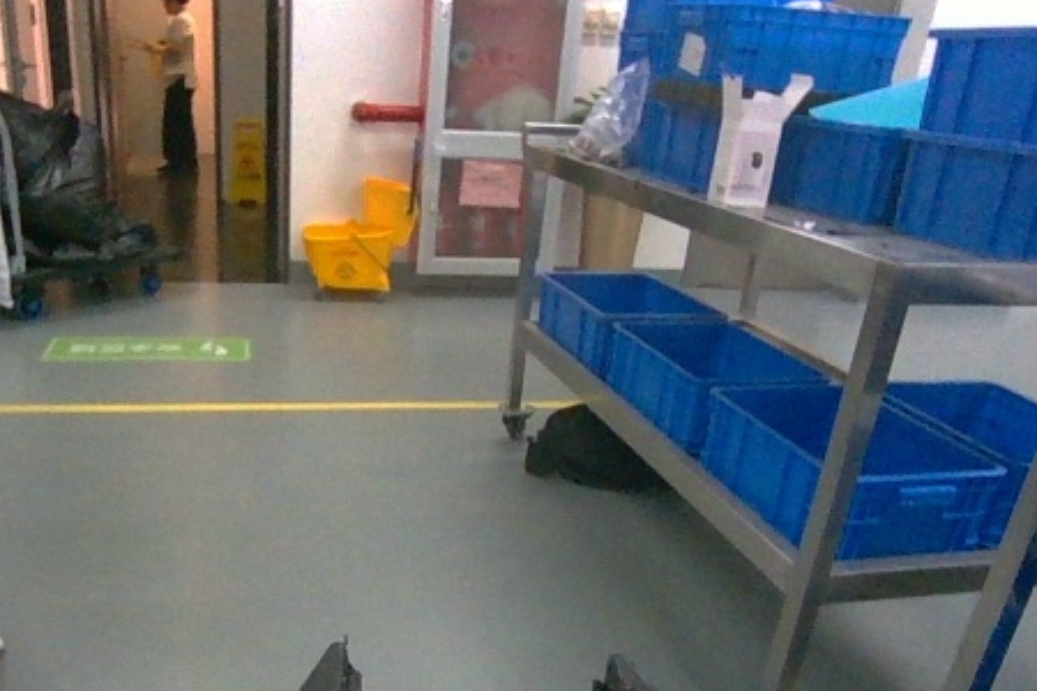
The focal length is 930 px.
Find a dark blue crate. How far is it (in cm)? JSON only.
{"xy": [1033, 86], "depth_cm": 137.7}
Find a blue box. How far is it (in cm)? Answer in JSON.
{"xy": [839, 171], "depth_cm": 172.4}
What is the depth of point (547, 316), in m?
2.644
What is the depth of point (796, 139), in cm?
180.8
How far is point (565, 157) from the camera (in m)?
2.401
